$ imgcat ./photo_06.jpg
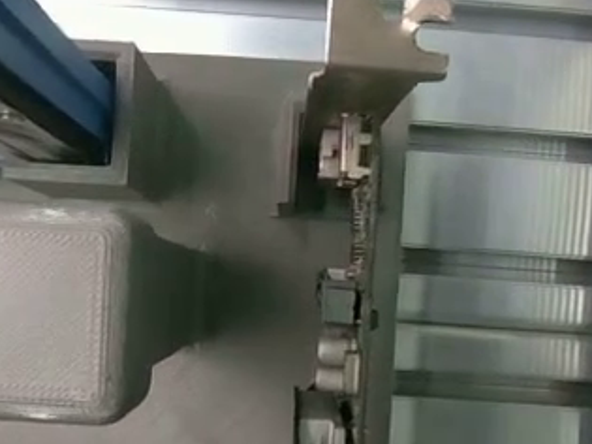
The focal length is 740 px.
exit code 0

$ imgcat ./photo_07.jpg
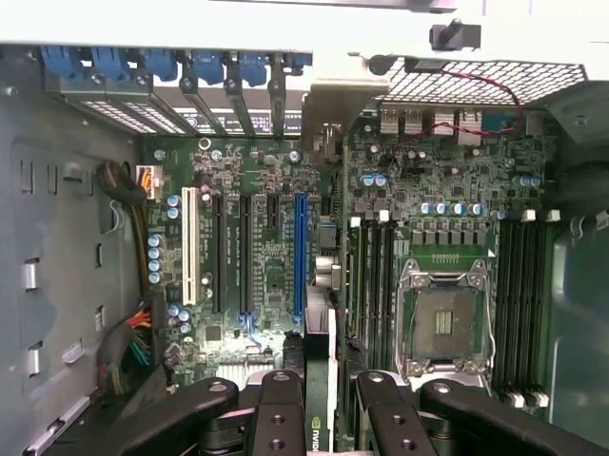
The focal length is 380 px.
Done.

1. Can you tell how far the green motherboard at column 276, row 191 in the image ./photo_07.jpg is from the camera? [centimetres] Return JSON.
{"value_cm": 28.5}
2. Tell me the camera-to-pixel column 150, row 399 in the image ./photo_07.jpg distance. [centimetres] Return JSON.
{"value_cm": 24.0}
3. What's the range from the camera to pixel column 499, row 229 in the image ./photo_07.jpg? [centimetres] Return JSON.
{"value_cm": 29.8}
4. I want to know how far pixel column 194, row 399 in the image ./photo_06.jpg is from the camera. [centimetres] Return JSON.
{"value_cm": 23.1}
